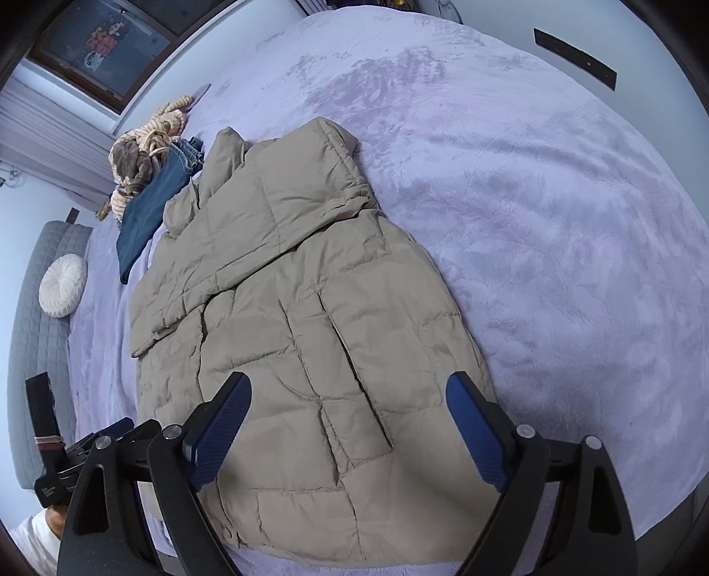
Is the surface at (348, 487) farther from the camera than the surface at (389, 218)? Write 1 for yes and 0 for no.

0

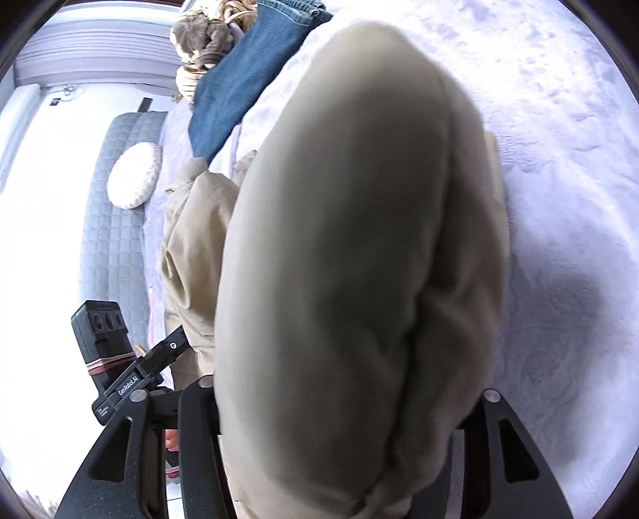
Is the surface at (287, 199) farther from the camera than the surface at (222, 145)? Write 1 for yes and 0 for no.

0

